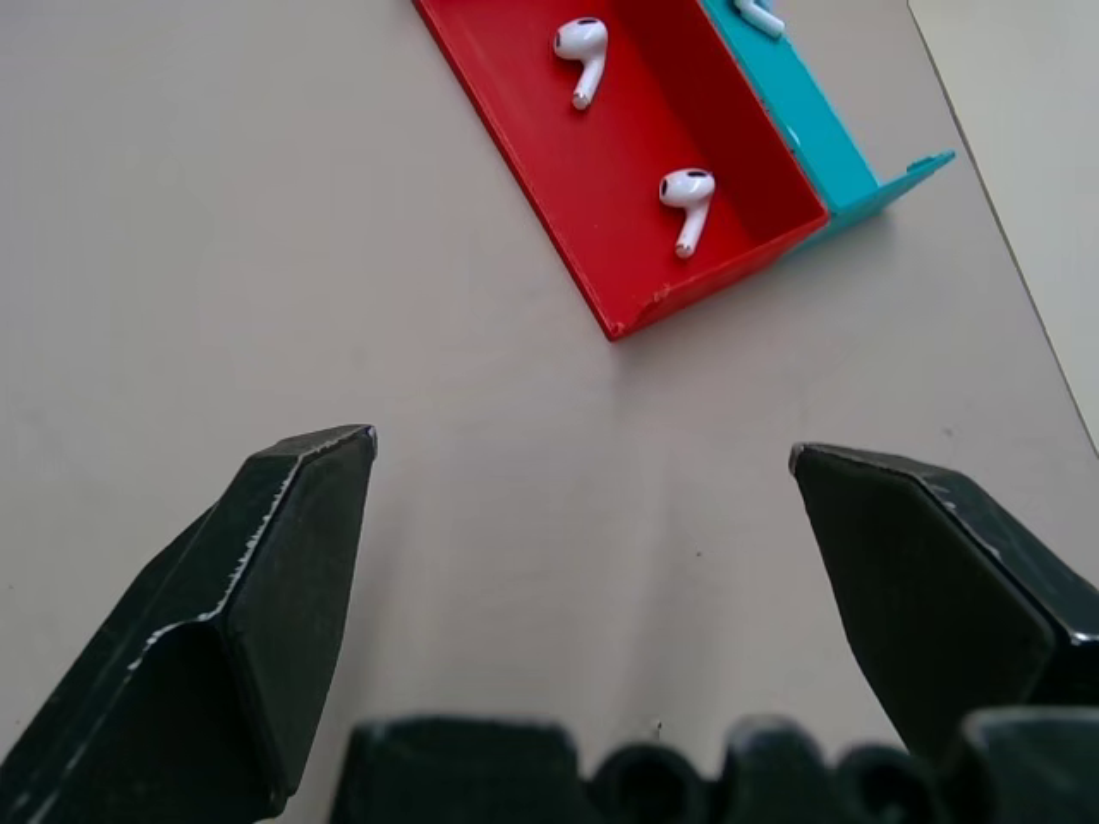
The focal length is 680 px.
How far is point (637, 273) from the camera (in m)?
0.21
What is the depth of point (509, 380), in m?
0.20
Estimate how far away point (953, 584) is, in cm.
6.7
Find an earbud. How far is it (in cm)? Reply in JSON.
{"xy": [581, 38], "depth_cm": 21.9}
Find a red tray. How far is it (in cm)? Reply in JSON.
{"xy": [673, 107], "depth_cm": 23.4}
